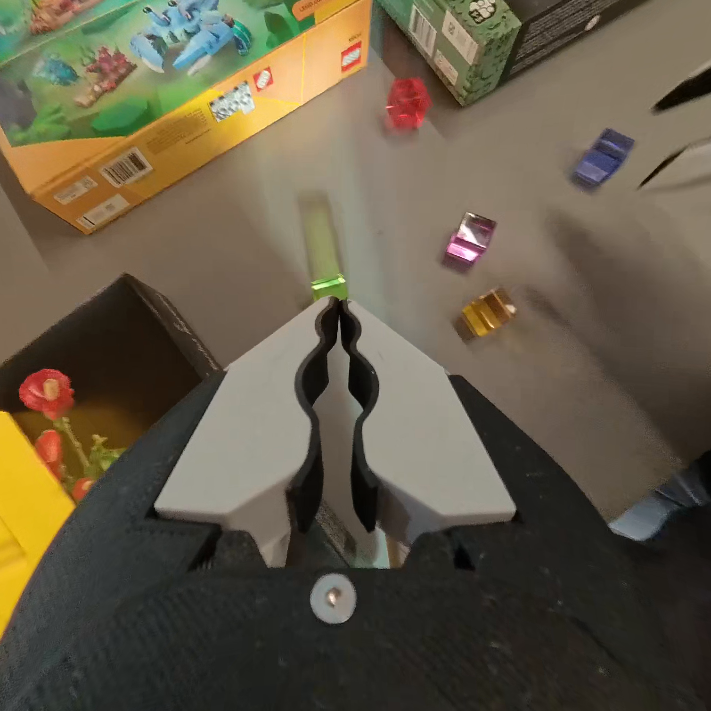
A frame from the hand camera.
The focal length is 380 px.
- Compare the depth of pixel (406,608) and pixel (232,142). Which is farther?
- Checking pixel (406,608) against pixel (232,142), the farther from the camera turns out to be pixel (232,142).
- Pixel (333,442) — depth? Use cm.
- The camera sees pixel (333,442) at a depth of 28.0 cm.
- Roughly how far is pixel (406,608) from pixel (333,442) in the actual scene? Use cm.
- The 3D distance between pixel (406,608) and pixel (333,442) comes to 23.2 cm.
